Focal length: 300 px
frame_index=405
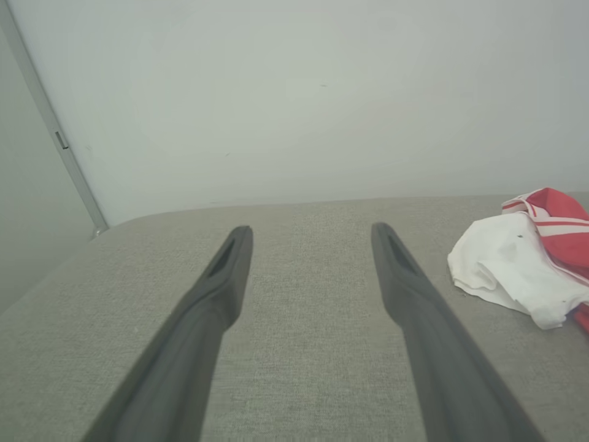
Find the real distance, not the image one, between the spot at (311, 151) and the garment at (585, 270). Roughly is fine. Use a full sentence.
The vector from the spot at (311, 151) to the garment at (585, 270) has a length of 48 cm.
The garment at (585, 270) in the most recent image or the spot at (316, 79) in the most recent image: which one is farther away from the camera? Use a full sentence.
Given the garment at (585, 270) in the most recent image and the spot at (316, 79) in the most recent image, the farther one from the lens is the spot at (316, 79) in the most recent image.
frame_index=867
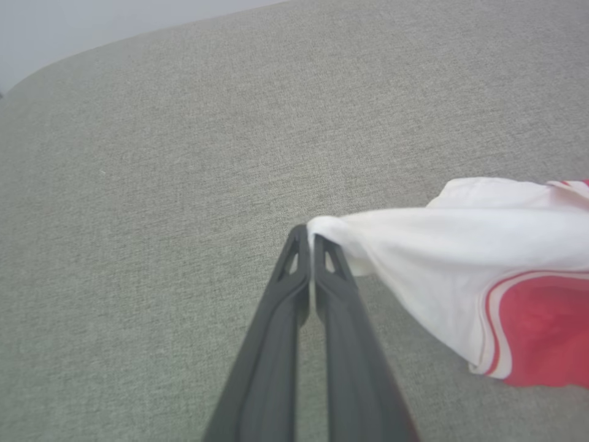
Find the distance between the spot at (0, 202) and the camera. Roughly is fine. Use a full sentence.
The range from the camera to the spot at (0, 202) is 24 cm.
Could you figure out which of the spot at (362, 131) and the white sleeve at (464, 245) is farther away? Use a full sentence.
In this photo, of the spot at (362, 131) and the white sleeve at (464, 245), the more distant one is the spot at (362, 131).
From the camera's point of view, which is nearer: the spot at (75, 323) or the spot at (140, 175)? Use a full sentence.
In the comparison between the spot at (75, 323) and the spot at (140, 175), the closer to the camera is the spot at (75, 323).
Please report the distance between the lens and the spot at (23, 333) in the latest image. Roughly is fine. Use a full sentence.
The camera's distance to the spot at (23, 333) in the latest image comes out to 18 cm.
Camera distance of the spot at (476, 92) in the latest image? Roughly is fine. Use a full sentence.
In camera coordinates, the spot at (476, 92) in the latest image has a depth of 20 cm.
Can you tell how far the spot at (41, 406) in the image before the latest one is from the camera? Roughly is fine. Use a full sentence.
The distance from the camera to the spot at (41, 406) in the image before the latest one is 23 cm.
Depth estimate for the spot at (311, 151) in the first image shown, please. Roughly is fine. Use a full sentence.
The range from the camera to the spot at (311, 151) in the first image shown is 61 cm.
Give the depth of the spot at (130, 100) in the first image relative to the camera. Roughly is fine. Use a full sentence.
The camera's distance to the spot at (130, 100) in the first image comes out to 61 cm.
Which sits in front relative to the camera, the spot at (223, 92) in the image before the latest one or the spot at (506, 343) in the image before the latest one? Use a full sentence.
Comparing the spot at (223, 92) in the image before the latest one with the spot at (506, 343) in the image before the latest one, the nearer to the camera is the spot at (506, 343) in the image before the latest one.
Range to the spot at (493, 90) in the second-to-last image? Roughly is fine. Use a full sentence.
Seen from the camera, the spot at (493, 90) in the second-to-last image lies at a depth of 50 cm.
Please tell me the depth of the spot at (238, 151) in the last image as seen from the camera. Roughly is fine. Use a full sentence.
The spot at (238, 151) in the last image appears at a camera distance of 21 cm.
